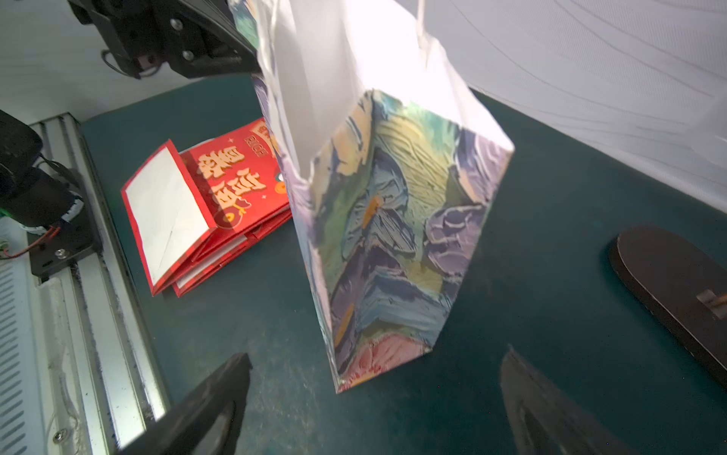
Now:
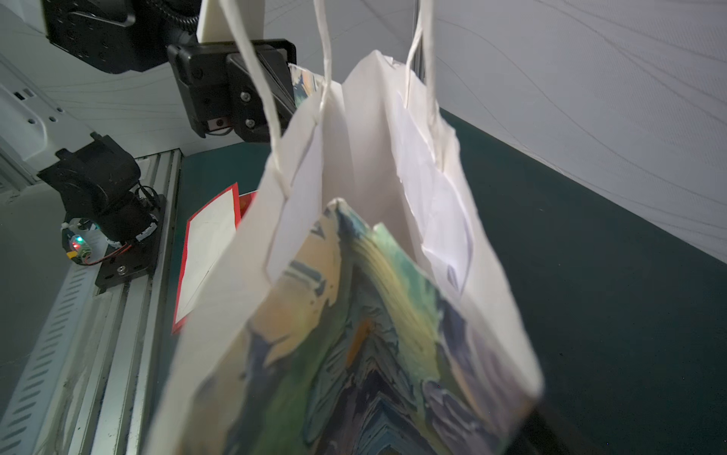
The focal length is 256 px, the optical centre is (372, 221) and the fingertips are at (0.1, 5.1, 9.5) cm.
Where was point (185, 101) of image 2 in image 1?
[107, 37]
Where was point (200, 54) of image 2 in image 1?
out of view
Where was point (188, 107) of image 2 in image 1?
[112, 43]
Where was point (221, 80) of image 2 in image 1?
[145, 8]
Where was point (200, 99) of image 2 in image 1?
[126, 33]
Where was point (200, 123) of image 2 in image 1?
[132, 61]
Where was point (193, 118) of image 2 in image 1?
[122, 56]
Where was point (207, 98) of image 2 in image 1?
[133, 30]
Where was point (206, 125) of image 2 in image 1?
[138, 63]
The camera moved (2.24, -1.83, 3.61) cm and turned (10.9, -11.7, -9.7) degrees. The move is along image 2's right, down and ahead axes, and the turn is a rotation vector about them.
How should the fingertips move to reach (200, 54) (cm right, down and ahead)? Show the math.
Same point in image 1: out of view, so can't triangulate
Depth by eye ~ 19.2 cm
Right of the camera ~ -13.0 cm
Down from the camera ~ -11.8 cm
From the fingertips = (right, down, depth) - fingertips = (-13.0, -11.8, 19.2) - (0.1, 5.1, 9.5) = (-13.1, -16.9, 9.7) cm
Between the fingers? no
